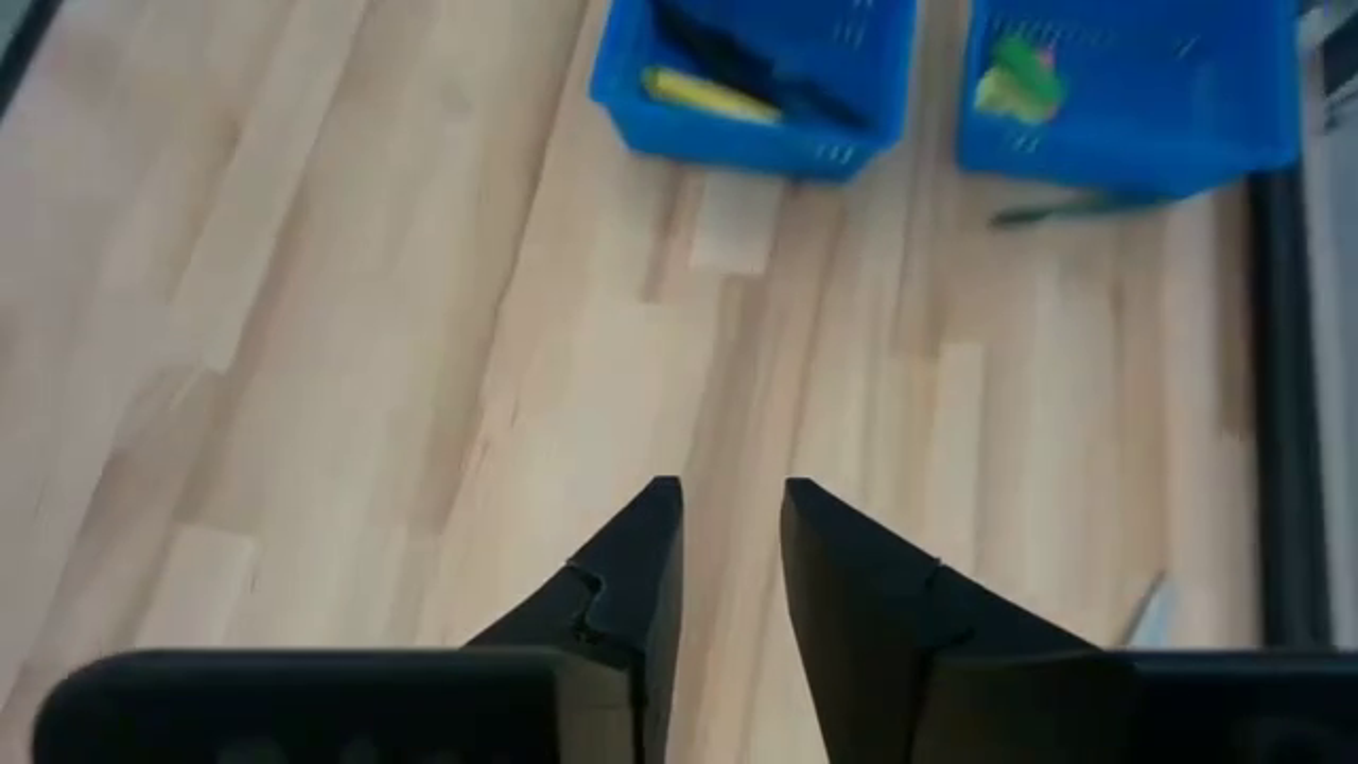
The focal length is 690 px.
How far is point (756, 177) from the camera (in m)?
0.387
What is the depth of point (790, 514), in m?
0.103
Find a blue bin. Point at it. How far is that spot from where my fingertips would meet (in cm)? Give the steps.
Where the fingertips would meet: pixel (738, 503), depth ≈ 10.9 cm
Blue bin: pixel (1176, 119), depth ≈ 38.3 cm
Forward = object depth − fingertip depth = 38.3 − 10.9 = 27.4 cm
Right of the fingertips ≈ 27.4 cm
Down from the fingertips ≈ -16.8 cm
Distance = √(forward² + right² + down²) = √(27.4² + 27.4² + (-16.8)²) = 42.2 cm
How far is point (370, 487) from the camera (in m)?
0.346
